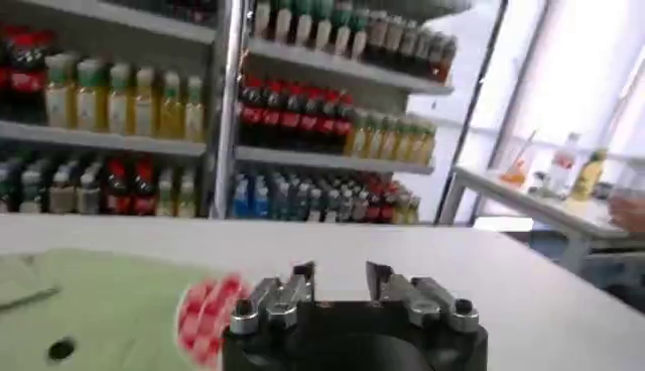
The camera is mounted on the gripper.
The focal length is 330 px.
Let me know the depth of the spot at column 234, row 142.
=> 112.2 cm
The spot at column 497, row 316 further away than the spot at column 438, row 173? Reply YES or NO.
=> NO
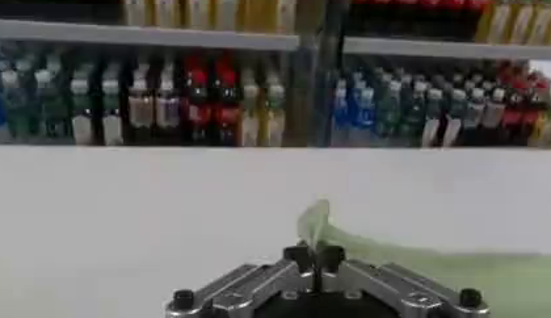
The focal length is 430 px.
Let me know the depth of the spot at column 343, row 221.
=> 36.0 cm
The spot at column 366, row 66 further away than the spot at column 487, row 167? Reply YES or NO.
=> YES
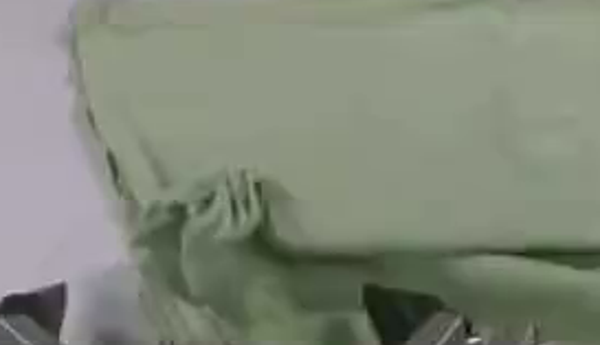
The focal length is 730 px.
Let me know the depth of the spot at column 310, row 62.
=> 42.8 cm
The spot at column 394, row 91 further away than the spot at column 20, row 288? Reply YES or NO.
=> YES
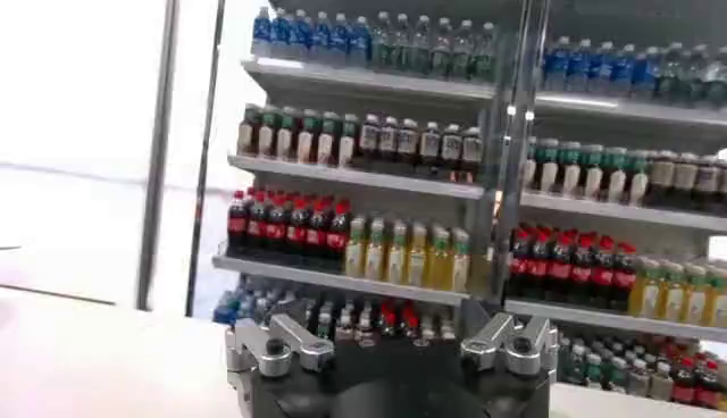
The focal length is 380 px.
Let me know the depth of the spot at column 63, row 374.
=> 41.0 cm
